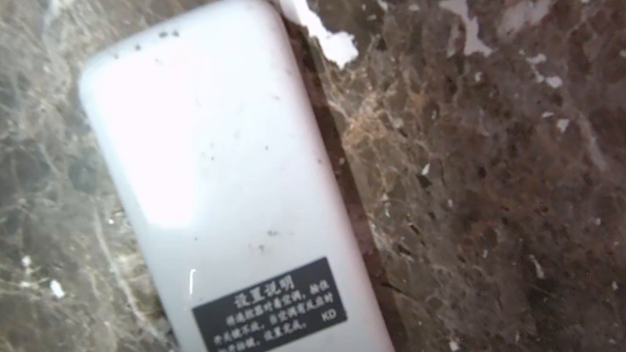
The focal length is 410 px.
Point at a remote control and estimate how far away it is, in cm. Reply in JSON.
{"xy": [252, 194], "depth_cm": 10.2}
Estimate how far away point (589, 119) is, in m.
0.120
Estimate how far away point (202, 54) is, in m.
0.098
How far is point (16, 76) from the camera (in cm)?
11.6
